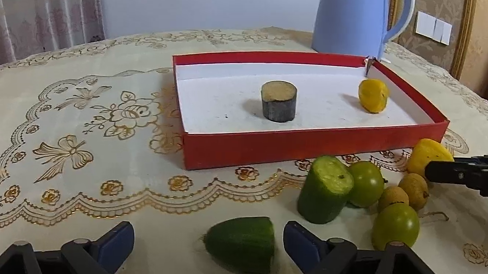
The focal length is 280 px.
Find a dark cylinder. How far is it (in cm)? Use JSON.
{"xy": [279, 95], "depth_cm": 25.4}
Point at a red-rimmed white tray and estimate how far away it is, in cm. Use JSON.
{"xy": [326, 131], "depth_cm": 21.1}
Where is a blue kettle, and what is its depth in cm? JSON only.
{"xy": [353, 10], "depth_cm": 40.9}
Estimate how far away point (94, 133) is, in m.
0.26
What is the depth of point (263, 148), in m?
0.21
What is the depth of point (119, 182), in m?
0.21
